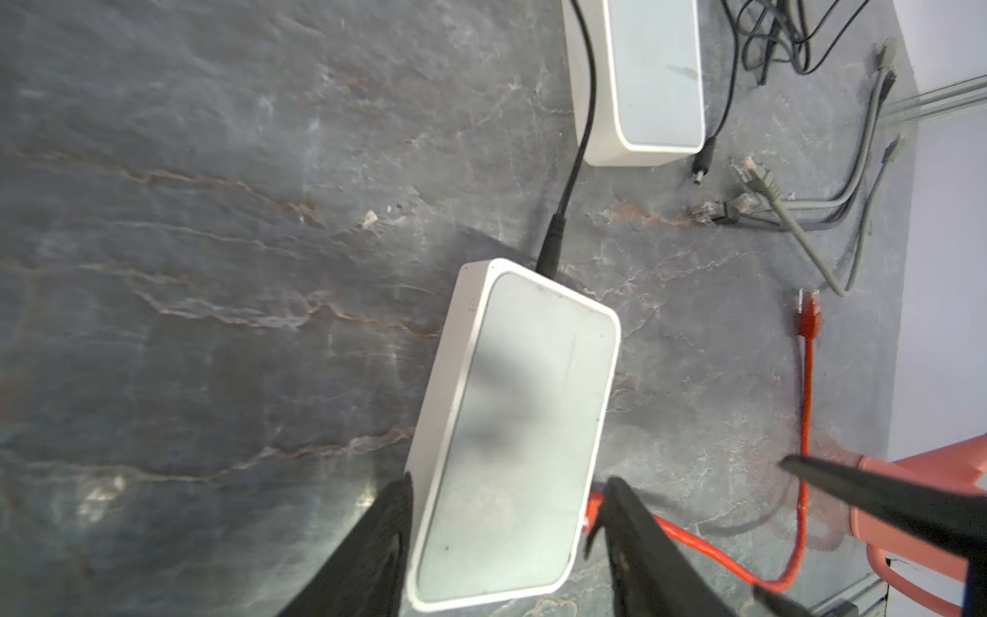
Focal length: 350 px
Q1. To end up at the black power lead at 550,251, should the loose barrel plug at 702,171 be nudged left or right?
A1. Left.

Q2. Which is true of the black power lead at 550,251 compared with the loose barrel plug at 702,171: it is farther from the camera, or it is closer to the camera?
A2. Closer.

Q3. what vertical direction in the picture gets the gripper away from the black power lead at 550,251, down or up?
A3. Down.

